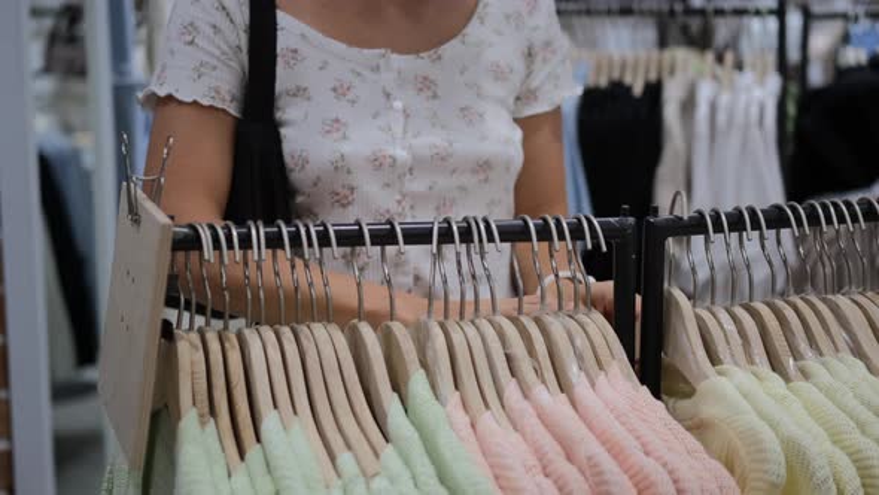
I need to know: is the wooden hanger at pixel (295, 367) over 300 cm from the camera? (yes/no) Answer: No
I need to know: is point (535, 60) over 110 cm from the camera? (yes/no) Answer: Yes
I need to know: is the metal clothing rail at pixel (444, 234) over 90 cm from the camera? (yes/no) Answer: Yes
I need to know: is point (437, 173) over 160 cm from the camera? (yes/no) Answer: Yes
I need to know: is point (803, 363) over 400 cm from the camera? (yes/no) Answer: No
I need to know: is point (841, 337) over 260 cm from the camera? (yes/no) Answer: No
